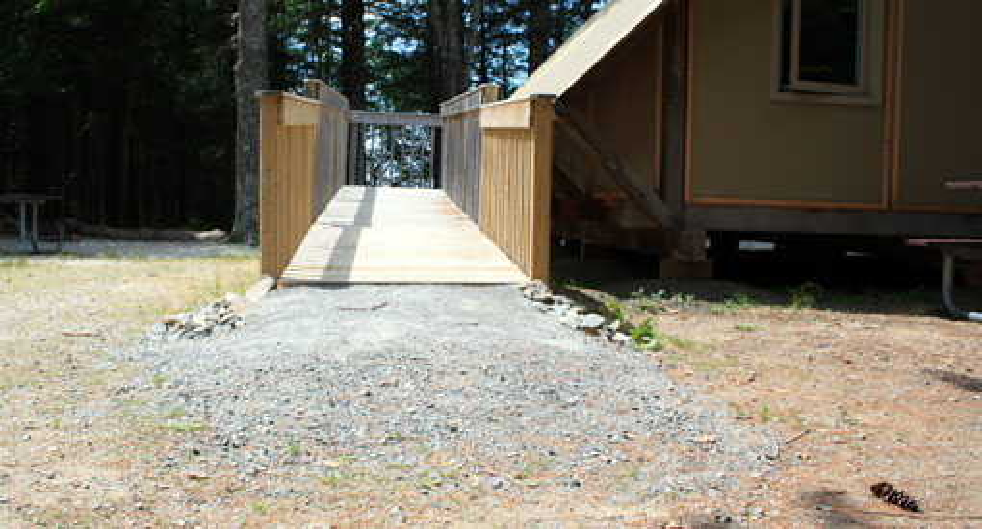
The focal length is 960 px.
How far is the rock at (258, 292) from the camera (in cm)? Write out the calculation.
Edge pixels: (246, 305), (275, 279)
True span ≈ 25.9 cm
Span in the image = √((275 - 246)² + (305 - 279)²) = 39 px
Distance = focal length · true span / span in the image = 960 · 25.9 / 39 = 637.5 cm
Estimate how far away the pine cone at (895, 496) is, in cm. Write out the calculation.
Edge pixels: (870, 485), (921, 511)
True span ≈ 20.1 cm
Span in the image = √((921 - 870)² + (511 - 485)²) = 57 px
Distance = focal length · true span / span in the image = 960 · 20.1 / 57 = 338.5 cm
